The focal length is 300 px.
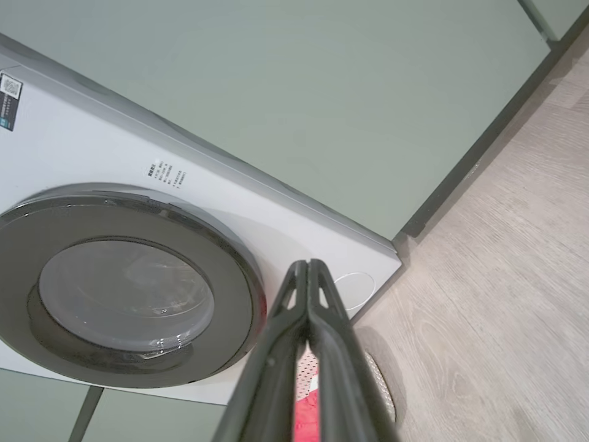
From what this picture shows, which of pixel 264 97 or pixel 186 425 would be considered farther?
pixel 186 425

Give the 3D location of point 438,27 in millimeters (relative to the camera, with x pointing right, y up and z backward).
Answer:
(210, 281, -442)

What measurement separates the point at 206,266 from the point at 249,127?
244mm

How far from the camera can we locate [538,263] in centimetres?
43.8

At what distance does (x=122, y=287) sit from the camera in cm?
58.8

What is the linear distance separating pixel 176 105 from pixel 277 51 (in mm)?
158

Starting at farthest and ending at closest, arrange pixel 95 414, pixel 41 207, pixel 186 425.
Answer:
pixel 186 425
pixel 95 414
pixel 41 207

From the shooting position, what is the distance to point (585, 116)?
0.472m

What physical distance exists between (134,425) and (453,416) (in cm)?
85.4

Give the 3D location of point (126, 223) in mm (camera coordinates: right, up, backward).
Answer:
(-256, -4, -466)

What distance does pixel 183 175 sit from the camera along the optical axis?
18.48 inches

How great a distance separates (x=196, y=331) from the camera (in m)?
0.658

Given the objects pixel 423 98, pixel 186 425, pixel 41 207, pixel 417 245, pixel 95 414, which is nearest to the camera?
pixel 41 207

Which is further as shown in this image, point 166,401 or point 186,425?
point 186,425

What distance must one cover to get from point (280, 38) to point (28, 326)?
65.3 cm

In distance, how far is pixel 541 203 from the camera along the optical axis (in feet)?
1.561

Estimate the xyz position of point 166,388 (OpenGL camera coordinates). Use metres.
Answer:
(-0.323, -0.422, -0.729)

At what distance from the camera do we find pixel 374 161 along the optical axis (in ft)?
1.724

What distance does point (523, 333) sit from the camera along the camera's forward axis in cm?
41.3

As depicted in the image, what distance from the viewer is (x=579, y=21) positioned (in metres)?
0.478

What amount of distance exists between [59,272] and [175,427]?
62.5cm

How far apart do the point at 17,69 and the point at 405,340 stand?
29.60 inches

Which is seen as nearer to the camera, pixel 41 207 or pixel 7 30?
pixel 7 30
